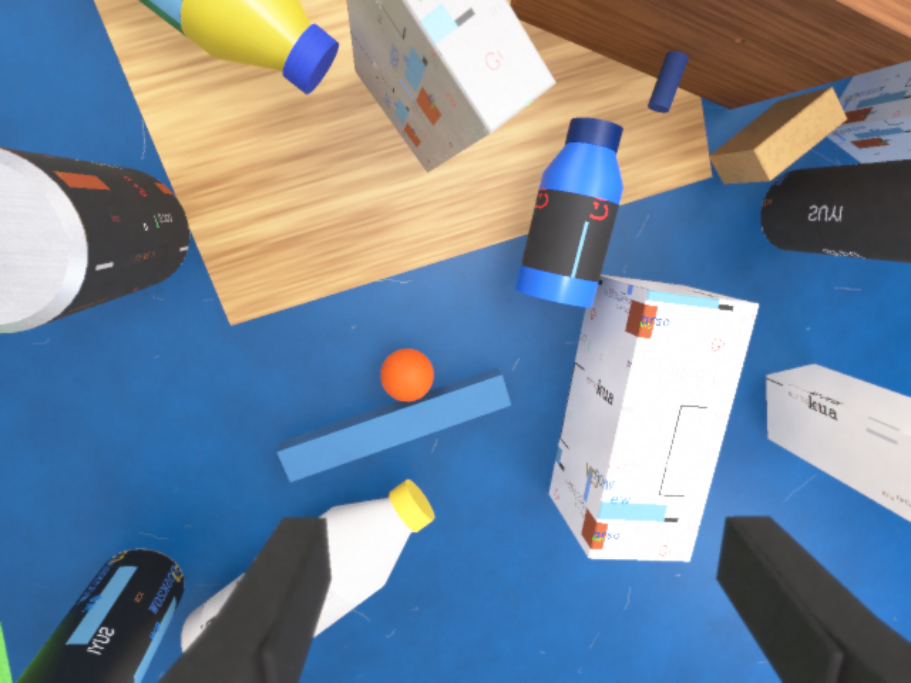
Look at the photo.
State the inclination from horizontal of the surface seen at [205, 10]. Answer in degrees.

~33°

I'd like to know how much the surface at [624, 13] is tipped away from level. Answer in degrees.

~90°

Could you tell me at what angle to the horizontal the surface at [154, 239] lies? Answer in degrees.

~90°

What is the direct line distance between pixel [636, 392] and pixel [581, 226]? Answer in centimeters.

~9.5cm

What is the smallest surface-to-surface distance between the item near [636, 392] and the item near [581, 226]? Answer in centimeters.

~0.8cm

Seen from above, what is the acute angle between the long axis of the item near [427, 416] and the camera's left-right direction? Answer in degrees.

~17°

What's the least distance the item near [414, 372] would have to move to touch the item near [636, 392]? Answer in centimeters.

~9.7cm

